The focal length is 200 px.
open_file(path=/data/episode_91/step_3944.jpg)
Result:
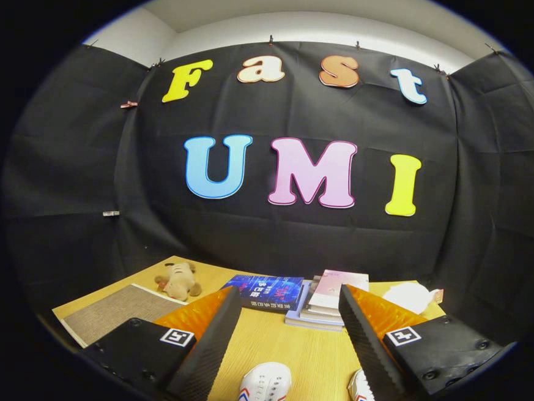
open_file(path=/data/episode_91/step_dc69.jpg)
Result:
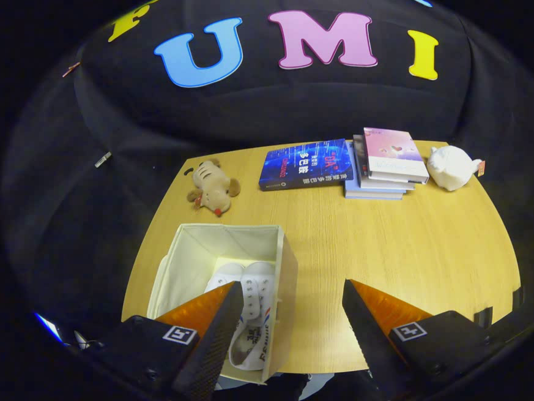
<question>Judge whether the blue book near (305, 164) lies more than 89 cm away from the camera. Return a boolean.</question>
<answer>False</answer>
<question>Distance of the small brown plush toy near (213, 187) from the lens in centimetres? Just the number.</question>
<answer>58.4</answer>
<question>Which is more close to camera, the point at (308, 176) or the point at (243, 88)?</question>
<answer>point at (308, 176)</answer>
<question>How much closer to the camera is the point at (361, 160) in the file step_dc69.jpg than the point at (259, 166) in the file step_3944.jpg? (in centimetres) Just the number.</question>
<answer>34.8</answer>
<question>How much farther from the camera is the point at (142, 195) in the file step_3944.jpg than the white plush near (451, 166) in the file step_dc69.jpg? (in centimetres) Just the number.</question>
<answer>69.4</answer>
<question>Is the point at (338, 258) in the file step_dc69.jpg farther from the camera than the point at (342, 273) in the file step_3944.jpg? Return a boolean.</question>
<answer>False</answer>
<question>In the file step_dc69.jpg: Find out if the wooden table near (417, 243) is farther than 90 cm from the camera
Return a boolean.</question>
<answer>False</answer>
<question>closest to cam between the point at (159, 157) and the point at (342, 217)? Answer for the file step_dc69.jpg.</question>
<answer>point at (342, 217)</answer>
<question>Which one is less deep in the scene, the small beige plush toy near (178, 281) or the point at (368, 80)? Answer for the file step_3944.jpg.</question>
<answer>small beige plush toy near (178, 281)</answer>
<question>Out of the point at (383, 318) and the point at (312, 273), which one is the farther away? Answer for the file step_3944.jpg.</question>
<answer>point at (312, 273)</answer>
